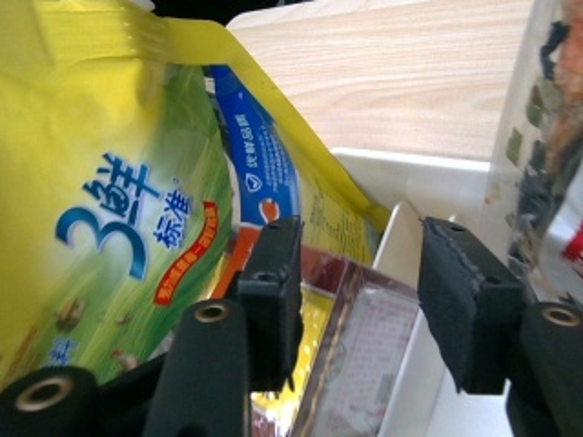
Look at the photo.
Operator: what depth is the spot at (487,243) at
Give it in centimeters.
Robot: 14.1 centimeters, roughly.
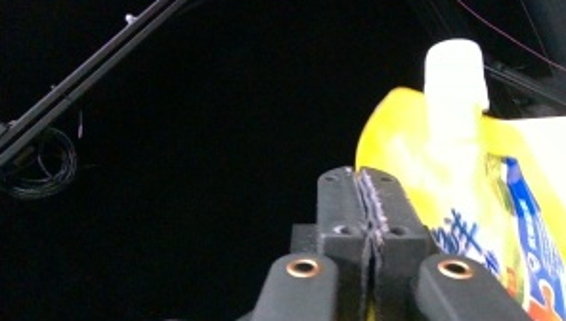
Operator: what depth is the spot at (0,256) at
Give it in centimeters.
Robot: 79.7 centimeters, roughly.
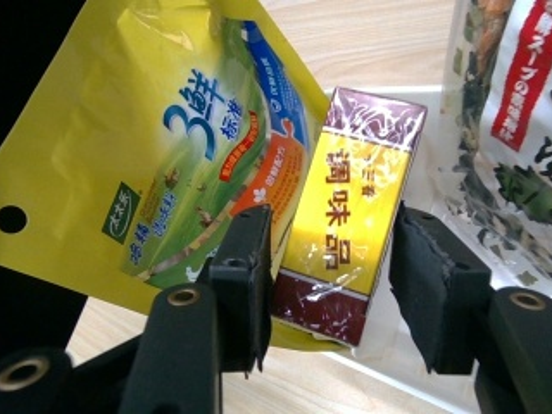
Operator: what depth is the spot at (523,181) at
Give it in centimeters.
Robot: 14.5 centimeters, roughly.
